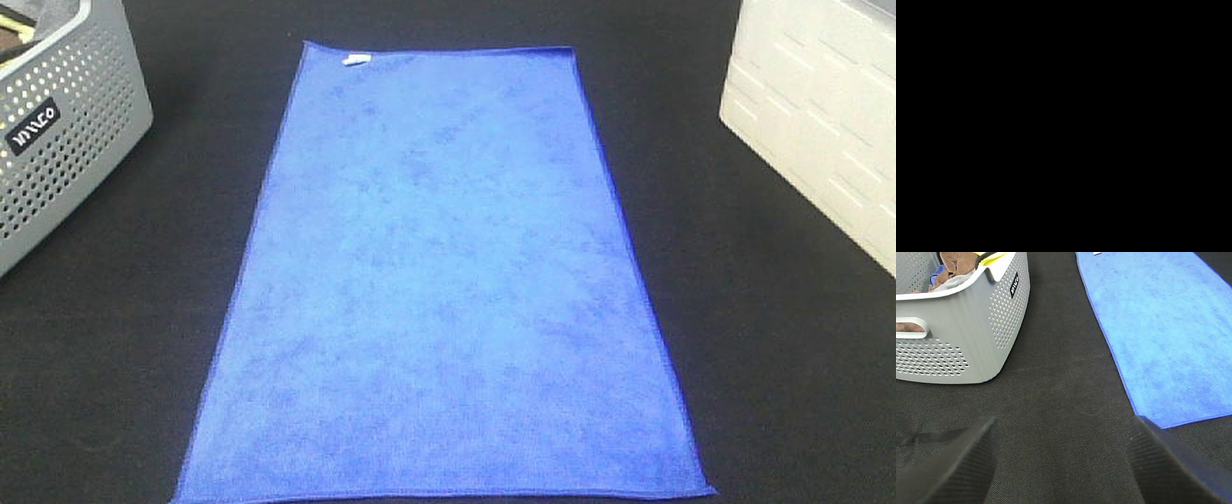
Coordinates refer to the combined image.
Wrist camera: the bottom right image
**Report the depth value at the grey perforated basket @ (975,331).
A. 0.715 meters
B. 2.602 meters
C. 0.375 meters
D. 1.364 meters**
C

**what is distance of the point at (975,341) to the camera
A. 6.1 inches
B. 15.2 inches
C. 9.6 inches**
B

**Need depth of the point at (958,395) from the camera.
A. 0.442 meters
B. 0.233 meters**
A

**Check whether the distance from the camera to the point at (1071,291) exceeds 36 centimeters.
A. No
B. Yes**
B

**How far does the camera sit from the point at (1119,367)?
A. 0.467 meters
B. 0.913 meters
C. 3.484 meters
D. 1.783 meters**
A

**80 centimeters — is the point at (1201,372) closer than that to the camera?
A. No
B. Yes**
B

